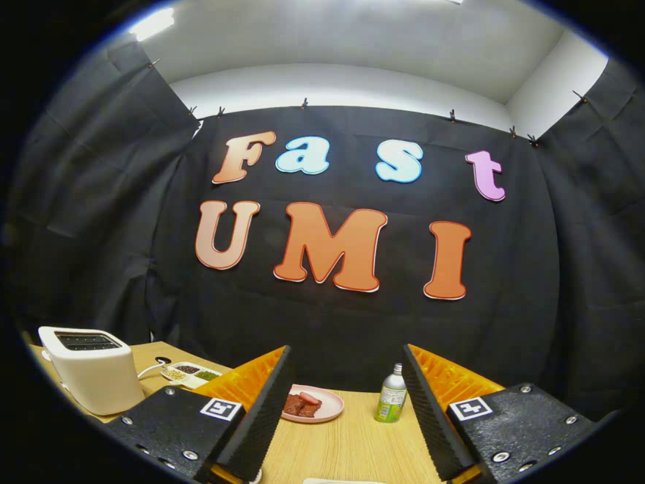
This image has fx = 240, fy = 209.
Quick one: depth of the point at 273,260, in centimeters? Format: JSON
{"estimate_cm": 86.4}
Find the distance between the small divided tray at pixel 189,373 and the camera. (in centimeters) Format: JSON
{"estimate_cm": 49.7}
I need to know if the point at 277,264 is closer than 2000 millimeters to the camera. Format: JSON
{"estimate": true}
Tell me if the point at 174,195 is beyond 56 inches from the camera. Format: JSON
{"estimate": false}
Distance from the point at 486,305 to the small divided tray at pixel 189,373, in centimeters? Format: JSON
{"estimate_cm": 100.8}
